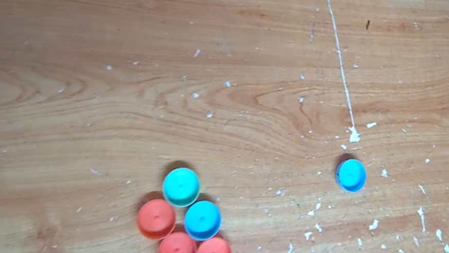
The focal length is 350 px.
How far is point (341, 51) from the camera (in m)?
0.316
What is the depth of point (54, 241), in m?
0.232
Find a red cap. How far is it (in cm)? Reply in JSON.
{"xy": [215, 250], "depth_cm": 26.1}
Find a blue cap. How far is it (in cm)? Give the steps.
Pixel: (204, 218)
Edges: (203, 201), (203, 240)
Apparent size = 240 - 201 = 39 px
Real size ≈ 2.7 cm
Distance from the camera = focal length · real size / apparent size = 350 · 2.7 / 39 = 24.2 cm
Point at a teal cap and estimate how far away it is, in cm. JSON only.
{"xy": [180, 188], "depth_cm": 25.7}
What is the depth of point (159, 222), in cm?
25.1
